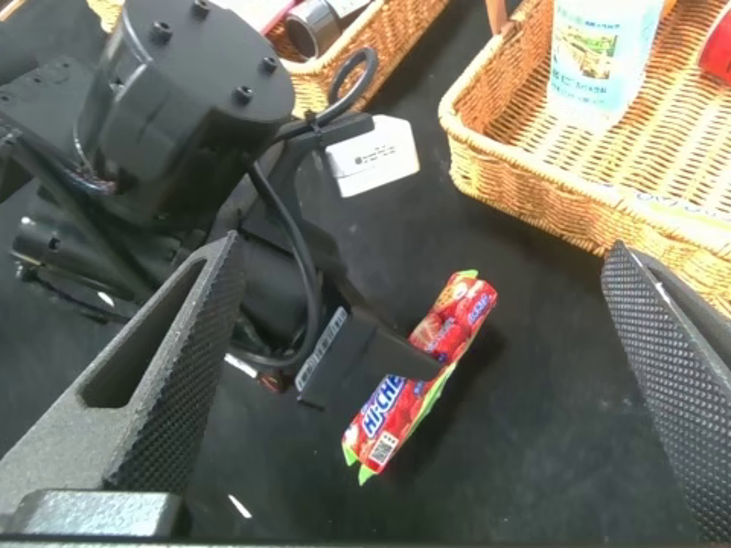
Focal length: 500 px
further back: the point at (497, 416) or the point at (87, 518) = point at (497, 416)
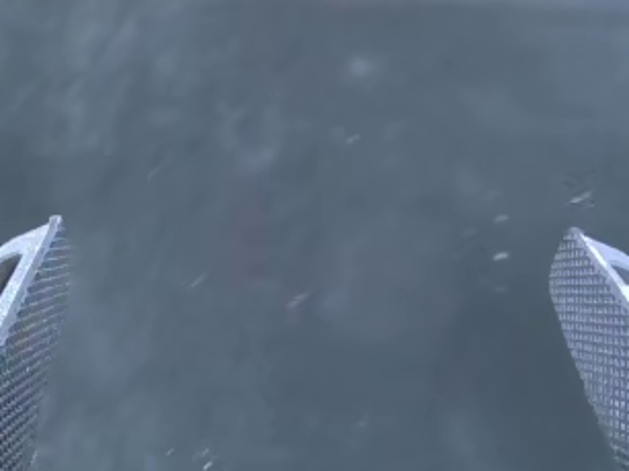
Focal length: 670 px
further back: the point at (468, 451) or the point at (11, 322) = point at (468, 451)
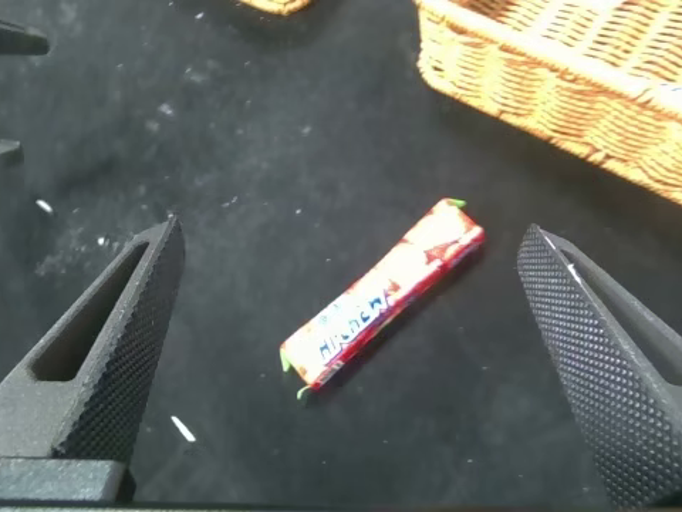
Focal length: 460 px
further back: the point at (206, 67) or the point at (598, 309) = point at (206, 67)
